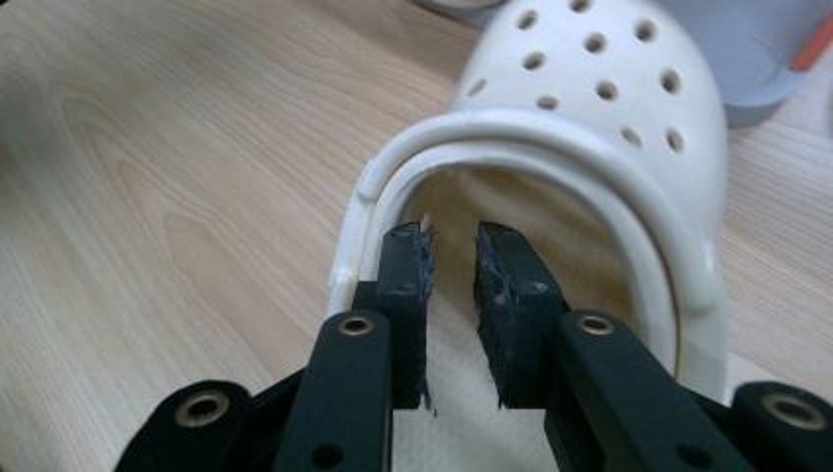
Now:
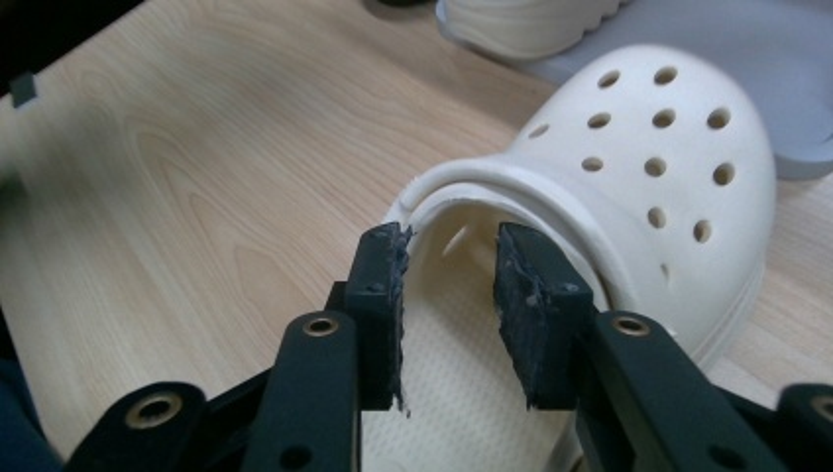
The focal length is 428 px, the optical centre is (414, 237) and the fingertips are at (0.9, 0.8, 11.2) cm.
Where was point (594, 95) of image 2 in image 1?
[519, 37]
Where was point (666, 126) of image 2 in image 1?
[601, 50]
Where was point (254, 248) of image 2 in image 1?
[186, 215]
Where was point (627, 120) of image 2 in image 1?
[562, 53]
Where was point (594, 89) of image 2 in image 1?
[516, 32]
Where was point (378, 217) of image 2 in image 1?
[316, 180]
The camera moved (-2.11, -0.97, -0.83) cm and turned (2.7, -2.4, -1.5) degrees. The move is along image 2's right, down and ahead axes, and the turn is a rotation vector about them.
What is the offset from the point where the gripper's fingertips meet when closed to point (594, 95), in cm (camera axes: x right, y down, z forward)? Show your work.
Same point in image 1: (519, 37)
Lens distortion: small
With the camera's turn undone = (519, 37) rotated by (-2.7, 2.4, 1.5) degrees = (541, 62)
Parallax in x = 541 - 594 = -53 px
Pixels from centre = 541 - 414 = 127 px
Depth = (focal length * move right - pixels from centre * move ahead) / parallax = (428 * (-2.11) - 127 * (-0.83)) / (-53) = (-903.08 - (-105.41)) / (-53) = -797.67 / (-53) = 15.1 cm
Right of the camera = (x - centre x) * depth / focal length = (594 - 414) * 15.1 / 428 = 6.4 cm
Down from the camera = (y - centre y) * depth / focal length = (95 - 237) * 15.1 / 428 = -5.0 cm
From the fingertips = (right, down, depth) - fingertips = (6.4, -5.0, 15.1) - (0.9, 0.8, 11.2) = (5.5, -5.8, 3.9) cm
Would the fingertips close on that exact spot? no
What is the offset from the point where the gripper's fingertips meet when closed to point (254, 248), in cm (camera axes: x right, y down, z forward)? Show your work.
Same point in image 1: (186, 215)
Lens distortion: small
With the camera's turn undone = (186, 215) rotated by (-2.7, 2.4, 1.5) degrees = (209, 230)
Parallax in x = 209 - 254 = -45 px
Pixels from centre = 209 - 414 = -205 px
Depth = (focal length * move right - pixels from centre * move ahead) / parallax = (428 * (-2.11) - (-205) * (-0.83)) / (-45) = (-903.08 - 170.15) / (-45) = -1073.23 / (-45) = 23.8 cm
Right of the camera = (x - centre x) * depth / focal length = (254 - 414) * 23.8 / 428 = -8.9 cm
Down from the camera = (y - centre y) * depth / focal length = (248 - 237) * 23.8 / 428 = 0.6 cm
From the fingertips = (right, down, depth) - fingertips = (-8.9, 0.6, 23.8) - (0.9, 0.8, 11.2) = (-9.8, -0.2, 12.6) cm
Would the fingertips close on that exact spot? no
